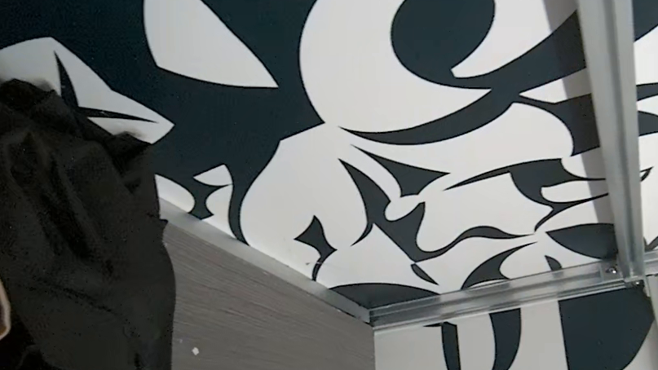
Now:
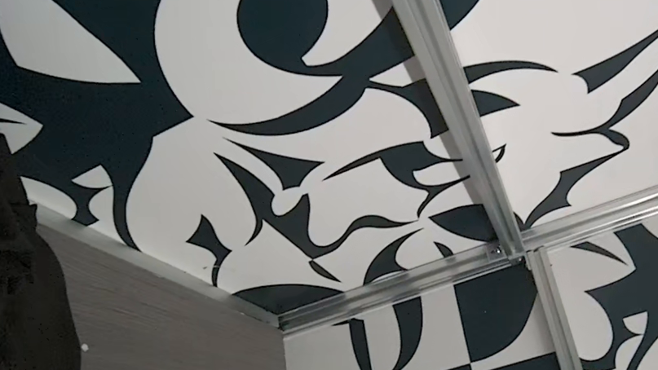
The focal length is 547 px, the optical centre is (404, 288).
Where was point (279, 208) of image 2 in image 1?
[392, 213]
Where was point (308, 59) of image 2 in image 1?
[458, 70]
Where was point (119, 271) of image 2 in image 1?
[227, 268]
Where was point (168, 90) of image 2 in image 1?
[304, 96]
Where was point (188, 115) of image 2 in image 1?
[320, 121]
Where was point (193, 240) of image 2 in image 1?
[301, 237]
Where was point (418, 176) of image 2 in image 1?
[546, 192]
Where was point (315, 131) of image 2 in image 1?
[447, 143]
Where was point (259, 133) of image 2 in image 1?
[389, 141]
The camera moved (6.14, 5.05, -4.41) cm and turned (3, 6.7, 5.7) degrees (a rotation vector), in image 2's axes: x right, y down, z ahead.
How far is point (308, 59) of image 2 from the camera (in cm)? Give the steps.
Match in image 1: (458, 70)
Lens distortion: small, but non-square pixels can throw off triangulation
Depth: about 47.7 cm
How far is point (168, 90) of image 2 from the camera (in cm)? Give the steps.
Match in image 1: (304, 96)
Lens distortion: small, but non-square pixels can throw off triangulation
Depth: about 47.1 cm
